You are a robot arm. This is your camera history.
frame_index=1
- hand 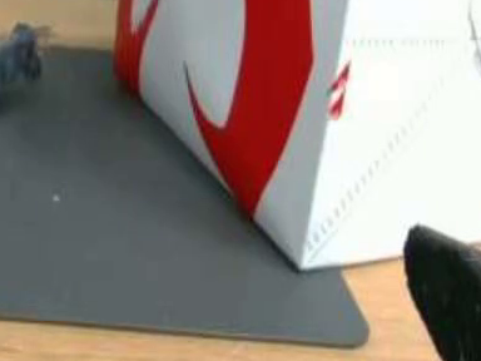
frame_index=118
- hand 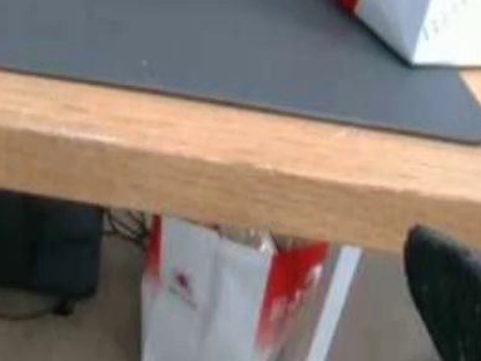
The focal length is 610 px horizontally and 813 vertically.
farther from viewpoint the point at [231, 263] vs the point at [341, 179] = point at [231, 263]
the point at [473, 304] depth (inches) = 4.3
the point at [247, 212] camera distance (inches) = 9.3
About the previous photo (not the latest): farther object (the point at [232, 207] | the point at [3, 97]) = point at [3, 97]
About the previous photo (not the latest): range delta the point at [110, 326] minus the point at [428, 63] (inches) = -2.9
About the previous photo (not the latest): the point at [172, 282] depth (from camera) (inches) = 12.4
